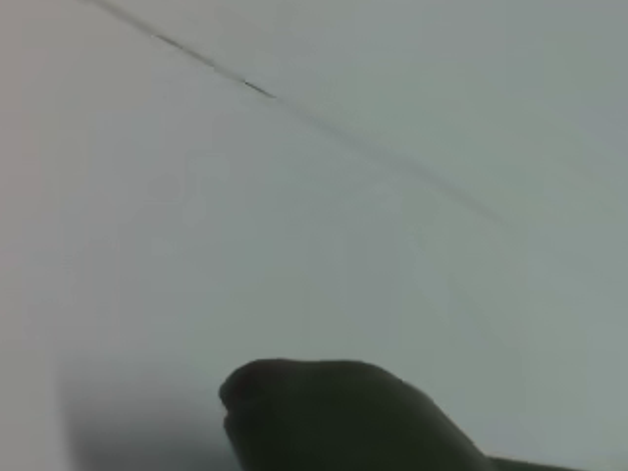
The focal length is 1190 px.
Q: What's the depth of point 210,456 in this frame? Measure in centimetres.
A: around 25.2 cm
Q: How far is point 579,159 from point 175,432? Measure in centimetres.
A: around 35.0 cm
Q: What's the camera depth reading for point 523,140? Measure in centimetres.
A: around 51.2 cm
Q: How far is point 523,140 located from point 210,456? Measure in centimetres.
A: around 29.6 cm
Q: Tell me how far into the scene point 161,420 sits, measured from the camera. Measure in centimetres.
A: around 24.8 cm
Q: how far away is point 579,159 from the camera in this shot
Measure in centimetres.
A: around 55.4 cm
